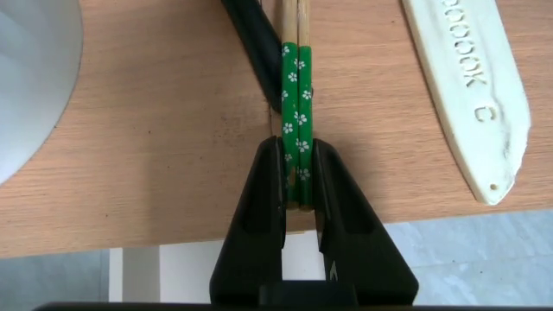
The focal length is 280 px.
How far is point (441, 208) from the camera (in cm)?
13.0
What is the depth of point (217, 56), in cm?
13.8
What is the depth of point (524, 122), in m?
0.130
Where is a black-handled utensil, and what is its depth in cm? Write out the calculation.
Location: (251, 43)
Endpoints: (248, 58), (280, 43)
Apparent size = sqrt((280 - 248)^2 + (58 - 43)^2) = 35 px
Real size: about 1.7 cm
Distance = focal length * real size / apparent size = 280 * 1.7 / 35 = 13.6 cm
